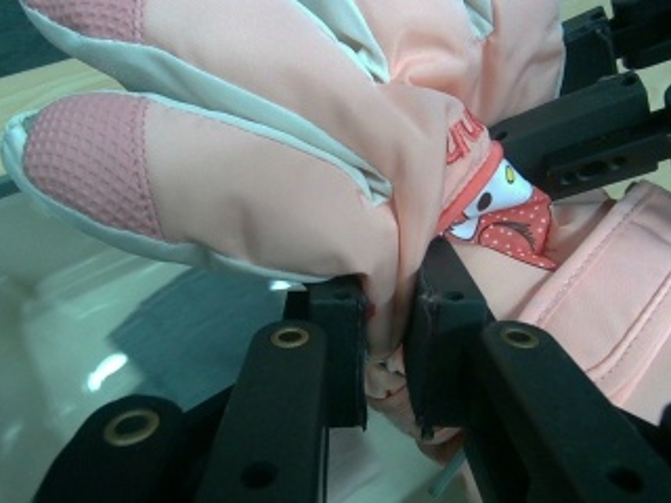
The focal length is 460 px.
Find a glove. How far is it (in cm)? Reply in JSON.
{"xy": [288, 154], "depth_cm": 7.4}
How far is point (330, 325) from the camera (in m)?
0.076
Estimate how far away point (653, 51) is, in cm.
12.4
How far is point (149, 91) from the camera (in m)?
0.074
